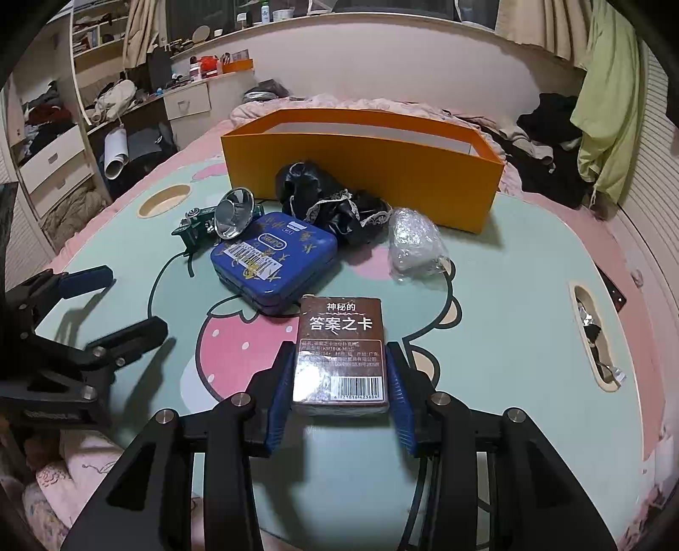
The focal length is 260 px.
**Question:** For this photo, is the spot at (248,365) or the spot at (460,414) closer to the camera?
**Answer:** The spot at (460,414) is nearer the lens.

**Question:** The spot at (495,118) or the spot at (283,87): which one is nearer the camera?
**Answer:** The spot at (495,118) is the nearer one.

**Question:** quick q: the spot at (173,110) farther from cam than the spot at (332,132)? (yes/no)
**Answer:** yes

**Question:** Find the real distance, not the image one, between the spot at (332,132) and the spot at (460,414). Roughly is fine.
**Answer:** It comes to 0.30 metres.

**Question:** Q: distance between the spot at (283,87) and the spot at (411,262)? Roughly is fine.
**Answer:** 1.47 metres or so.

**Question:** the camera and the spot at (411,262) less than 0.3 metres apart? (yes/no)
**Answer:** yes

